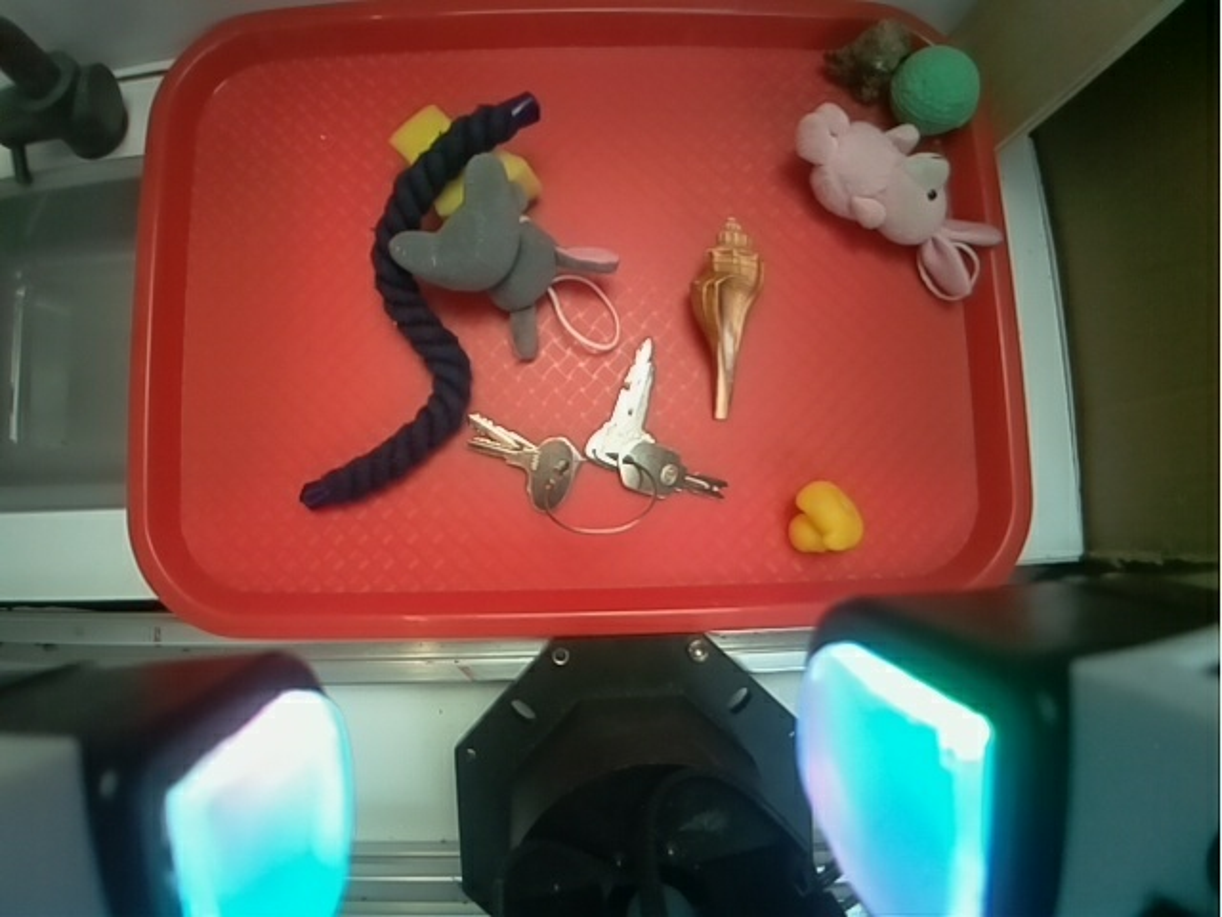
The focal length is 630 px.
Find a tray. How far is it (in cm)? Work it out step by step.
Pixel: (251, 554)
Endpoints: (136, 319), (1012, 319)
Span in the image = 1012 − 136 = 876 px
Actual span ≈ 40.4 cm
Depth = focal length × actual span / span in the image = 630 × 40.4 / 876 = 29.1 cm
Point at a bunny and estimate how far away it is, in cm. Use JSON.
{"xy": [875, 172], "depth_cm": 26.4}
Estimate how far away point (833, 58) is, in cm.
28.6
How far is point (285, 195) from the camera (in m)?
0.293
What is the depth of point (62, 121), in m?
0.269
